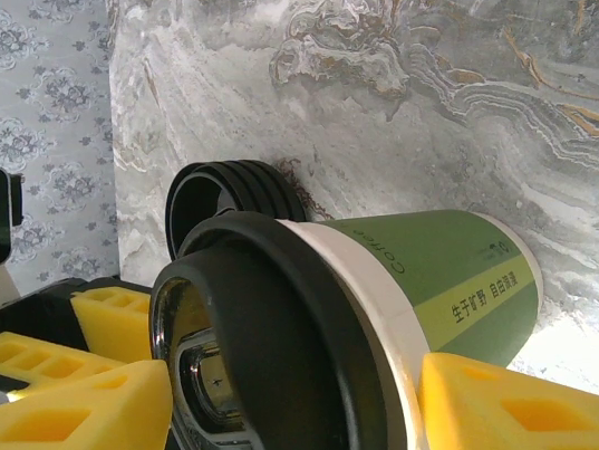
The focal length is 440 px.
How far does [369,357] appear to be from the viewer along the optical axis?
94 millimetres

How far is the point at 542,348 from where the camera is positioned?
0.584ft

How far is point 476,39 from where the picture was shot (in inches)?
6.92

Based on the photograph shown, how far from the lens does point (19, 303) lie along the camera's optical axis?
7.05 inches

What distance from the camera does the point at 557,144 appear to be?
0.161 meters

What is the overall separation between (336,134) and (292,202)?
47mm

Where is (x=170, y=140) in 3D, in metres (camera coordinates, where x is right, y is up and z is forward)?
(-0.119, 0.078, 0.395)

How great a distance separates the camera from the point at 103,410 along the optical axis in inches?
2.73

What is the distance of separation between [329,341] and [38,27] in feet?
1.828

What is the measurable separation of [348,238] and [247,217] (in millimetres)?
27

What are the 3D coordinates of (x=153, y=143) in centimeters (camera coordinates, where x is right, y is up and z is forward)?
(-14.4, 8.0, 42.4)

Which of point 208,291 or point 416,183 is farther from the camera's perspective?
point 416,183

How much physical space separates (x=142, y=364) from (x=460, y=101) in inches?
6.39

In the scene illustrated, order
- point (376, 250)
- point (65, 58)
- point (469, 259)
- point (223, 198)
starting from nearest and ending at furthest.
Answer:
1. point (376, 250)
2. point (469, 259)
3. point (223, 198)
4. point (65, 58)

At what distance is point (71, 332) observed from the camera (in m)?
0.184

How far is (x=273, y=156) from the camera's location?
286 mm

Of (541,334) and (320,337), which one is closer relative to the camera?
(320,337)

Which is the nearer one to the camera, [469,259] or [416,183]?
[469,259]

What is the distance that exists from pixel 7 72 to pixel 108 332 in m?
0.447

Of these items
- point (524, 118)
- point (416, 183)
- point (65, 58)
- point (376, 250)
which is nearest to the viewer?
point (376, 250)

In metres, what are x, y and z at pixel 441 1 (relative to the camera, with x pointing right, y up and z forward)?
(0.061, 0.096, 0.184)

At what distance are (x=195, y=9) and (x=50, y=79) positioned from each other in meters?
0.282

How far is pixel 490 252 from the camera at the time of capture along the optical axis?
0.152 metres
